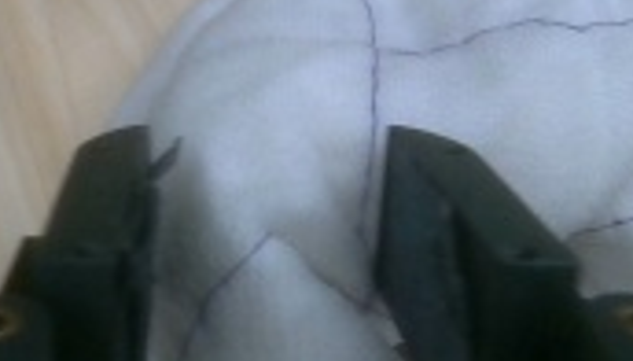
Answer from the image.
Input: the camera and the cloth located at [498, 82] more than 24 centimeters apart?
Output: no
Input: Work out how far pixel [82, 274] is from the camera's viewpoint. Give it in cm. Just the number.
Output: 6.7
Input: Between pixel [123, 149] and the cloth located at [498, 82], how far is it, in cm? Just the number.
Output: 4.5
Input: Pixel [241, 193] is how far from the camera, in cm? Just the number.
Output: 8.9
